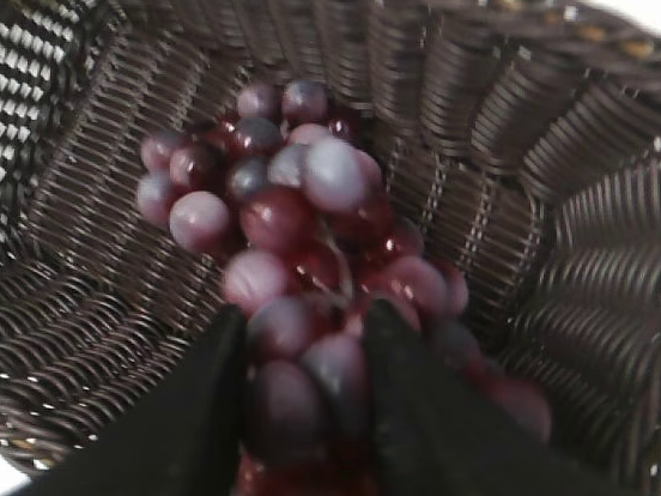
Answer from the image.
What's the z-distance of the point at 479,182 from the camera?
approximately 9.1 in

From where the camera is, is the point at 141,481 the more distant one compared to the point at 282,351? Answer yes or no.
no

Of the point at 314,451 and the point at 64,446, which one is farther from the camera?
the point at 64,446

How far is the point at 64,446 away from the point at 402,336?
approximately 5.0 in

In this picture, how far from the camera is the point at 490,235?
approximately 9.0 in

